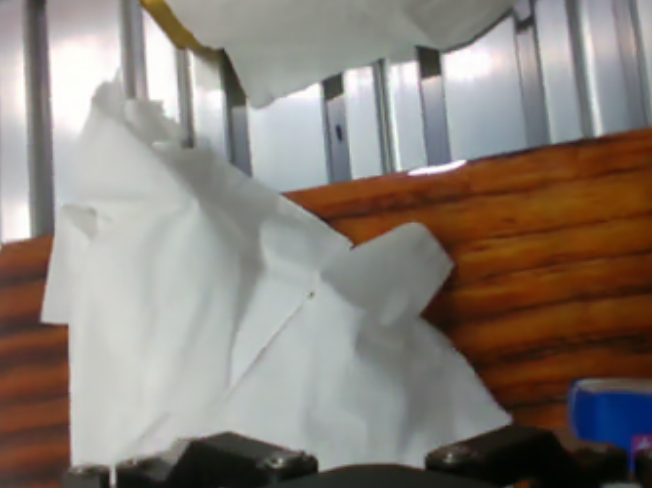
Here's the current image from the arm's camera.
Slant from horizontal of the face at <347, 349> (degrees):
4
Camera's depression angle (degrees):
80
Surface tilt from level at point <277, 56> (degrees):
68
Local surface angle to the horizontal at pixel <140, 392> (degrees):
21
